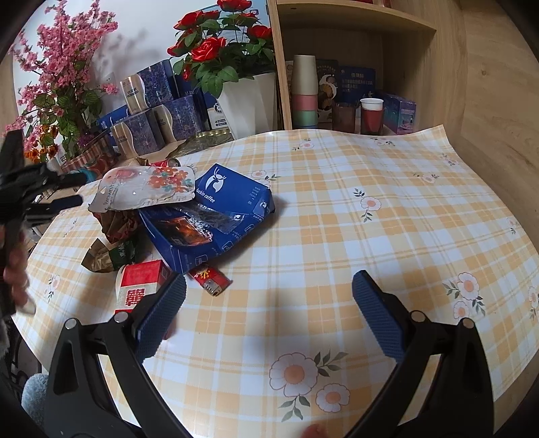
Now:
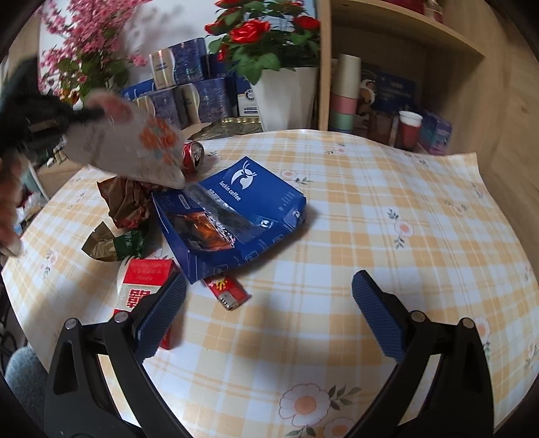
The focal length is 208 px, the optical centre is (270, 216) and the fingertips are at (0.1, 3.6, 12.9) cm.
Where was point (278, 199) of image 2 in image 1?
[247, 195]
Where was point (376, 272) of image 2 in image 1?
[346, 245]
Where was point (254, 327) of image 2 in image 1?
[238, 308]
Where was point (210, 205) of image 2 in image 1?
[190, 210]
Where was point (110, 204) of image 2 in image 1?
[102, 221]
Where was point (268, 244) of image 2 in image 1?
[242, 234]
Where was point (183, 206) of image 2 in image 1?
[166, 214]
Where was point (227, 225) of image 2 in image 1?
[205, 224]
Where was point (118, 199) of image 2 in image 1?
[109, 217]
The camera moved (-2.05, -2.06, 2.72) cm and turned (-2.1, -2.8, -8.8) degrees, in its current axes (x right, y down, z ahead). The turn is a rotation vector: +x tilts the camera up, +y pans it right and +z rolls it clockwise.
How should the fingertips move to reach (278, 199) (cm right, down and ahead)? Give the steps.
Same point in image 1: (247, 195)
Lens distortion: small
Without the rotation = (247, 195) rotated by (2.1, 2.8, 8.8) degrees = (261, 185)
Disparity in x = 261 − 278 = -17 px
Pixels from centre = 261 − 270 = -9 px
Depth = (focal length × move right − pixels from centre × move ahead) ÷ disparity = (208 × (-2.05) − (-9) × 2.72) ÷ (-17) = (-426.4 − (-24.48)) ÷ (-17) = -401.92 ÷ (-17) = 23.6 cm
Right of the camera = (x − centre x) × depth ÷ focal length = (278 − 270) × 23.6 ÷ 208 = 0.9 cm
Down from the camera = (y − centre y) × depth ÷ focal length = (199 − 216) × 23.6 ÷ 208 = -1.9 cm
Offset = (right, down, depth) − fingertips = (0.9, -1.9, 23.6) − (0.1, 3.6, 12.9) = (0.8, -5.5, 10.7) cm
Between the fingers? no
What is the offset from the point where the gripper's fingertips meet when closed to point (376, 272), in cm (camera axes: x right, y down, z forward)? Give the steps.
Same point in image 1: (346, 245)
Lens distortion: too large to triangulate
Depth ≈ 19.4 cm
Right of the camera ≈ 11.2 cm
Down from the camera ≈ 5.9 cm
Offset = (right, down, depth) − fingertips = (11.2, 5.9, 19.4) − (0.1, 3.6, 12.9) = (11.1, 2.3, 6.5) cm
Between the fingers? no
